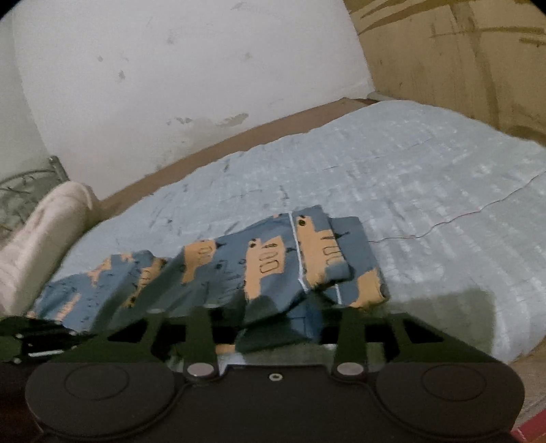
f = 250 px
Find the distance between the spot at column 324, row 255 and the camera. Answer in a sentence.
The distance between the camera and the spot at column 324, row 255 comes out to 0.194 m.
Guess how far the spot at column 208, row 196 is from the lens. Answer in a sentence.
Along the camera's viewing axis, the spot at column 208, row 196 is 0.469 m out.
Which is closer: the spot at column 109, row 76, the spot at column 246, row 346? Answer in a sentence.
Between the spot at column 109, row 76 and the spot at column 246, row 346, the one closer to the camera is the spot at column 246, row 346.
